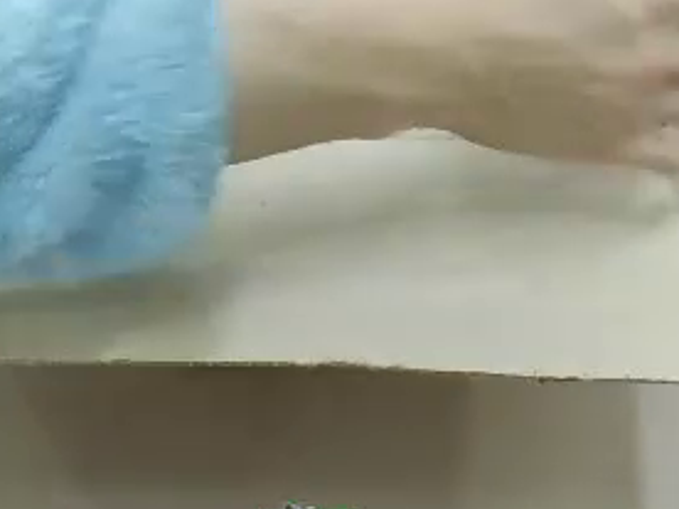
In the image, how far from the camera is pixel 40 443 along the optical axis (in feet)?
1.295

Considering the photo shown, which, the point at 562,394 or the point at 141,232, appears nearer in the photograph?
the point at 141,232

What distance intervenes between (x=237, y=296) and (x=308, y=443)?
109 millimetres

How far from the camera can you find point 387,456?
15.61 inches

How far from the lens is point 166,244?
0.266 metres

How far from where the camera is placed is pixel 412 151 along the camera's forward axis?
14.52 inches

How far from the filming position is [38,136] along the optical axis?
0.239 m

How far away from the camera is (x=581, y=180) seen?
0.361 m

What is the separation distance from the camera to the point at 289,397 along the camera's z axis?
0.413 meters

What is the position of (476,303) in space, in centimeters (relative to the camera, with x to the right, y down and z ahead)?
(4.9, 1.7, 31.9)

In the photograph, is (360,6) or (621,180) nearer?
(360,6)

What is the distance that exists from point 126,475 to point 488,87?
23.6 cm

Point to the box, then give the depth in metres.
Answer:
[298,256], 0.332 metres

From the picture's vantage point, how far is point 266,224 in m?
0.341

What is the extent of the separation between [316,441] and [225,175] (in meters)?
0.130

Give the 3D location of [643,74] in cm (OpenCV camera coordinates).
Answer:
(10.2, -6.0, 28.3)

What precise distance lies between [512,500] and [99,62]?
0.262 m

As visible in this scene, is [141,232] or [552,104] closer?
[141,232]
